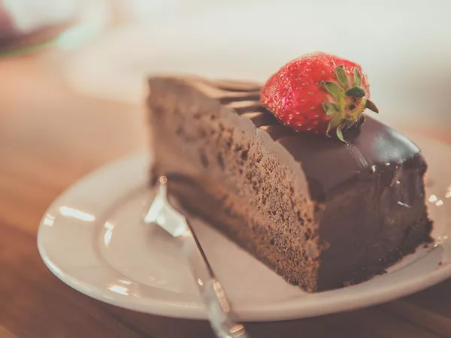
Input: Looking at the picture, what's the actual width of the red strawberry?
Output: About 2.9 centimeters.
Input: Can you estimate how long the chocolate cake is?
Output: About 11.9 centimeters.
